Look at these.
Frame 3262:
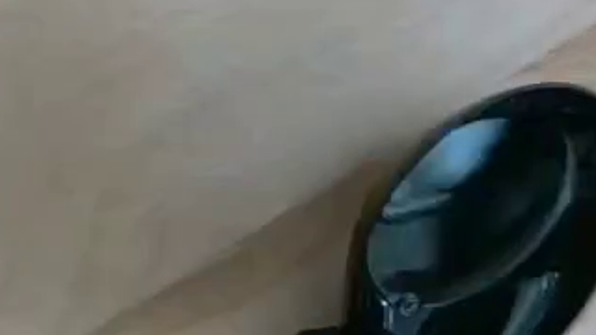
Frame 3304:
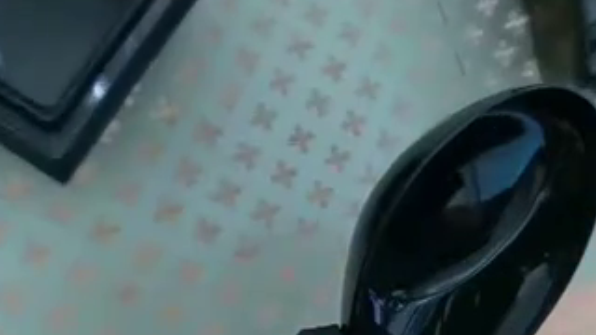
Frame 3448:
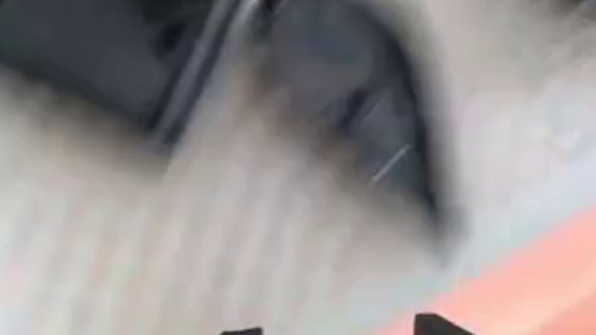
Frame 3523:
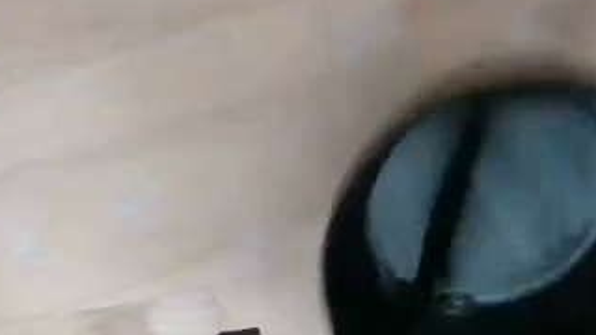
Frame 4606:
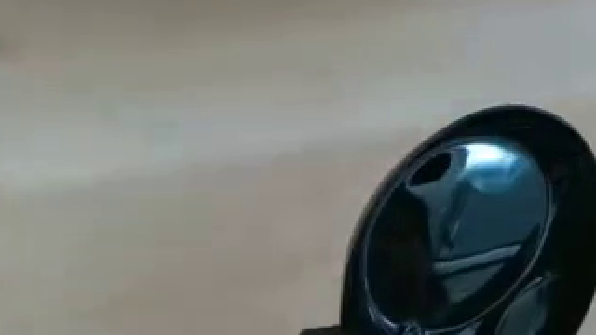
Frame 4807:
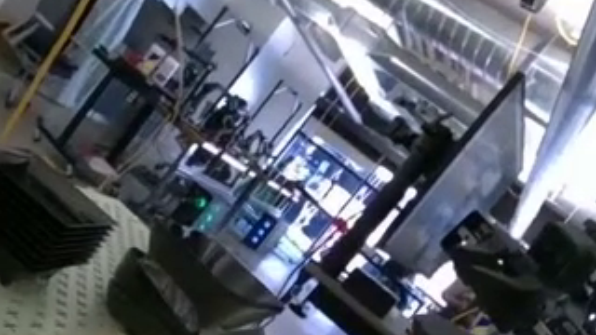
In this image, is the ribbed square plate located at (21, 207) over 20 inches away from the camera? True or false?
false
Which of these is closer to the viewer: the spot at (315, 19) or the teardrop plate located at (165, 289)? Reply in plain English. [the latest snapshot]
Of the teardrop plate located at (165, 289) and the spot at (315, 19), the one nearer the lens is the teardrop plate located at (165, 289).
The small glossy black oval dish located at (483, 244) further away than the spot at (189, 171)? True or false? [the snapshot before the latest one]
false
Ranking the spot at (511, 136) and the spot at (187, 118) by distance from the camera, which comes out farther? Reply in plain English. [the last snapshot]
Of the spot at (511, 136) and the spot at (187, 118), the one farther from the camera is the spot at (187, 118).
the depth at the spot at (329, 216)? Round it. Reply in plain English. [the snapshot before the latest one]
The spot at (329, 216) is at a depth of 9 inches.
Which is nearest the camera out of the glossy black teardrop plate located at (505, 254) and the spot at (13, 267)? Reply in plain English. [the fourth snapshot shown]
Of the glossy black teardrop plate located at (505, 254) and the spot at (13, 267), the shallower in depth is the glossy black teardrop plate located at (505, 254).
